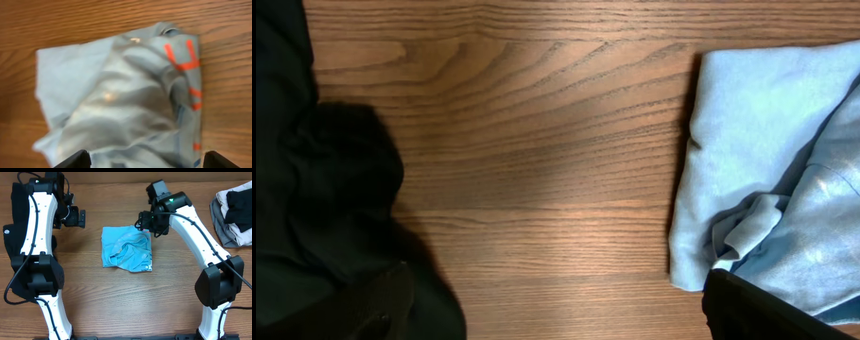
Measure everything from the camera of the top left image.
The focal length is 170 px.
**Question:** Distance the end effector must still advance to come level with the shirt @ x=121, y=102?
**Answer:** ~9.2 cm

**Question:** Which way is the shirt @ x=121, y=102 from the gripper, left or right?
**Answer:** left

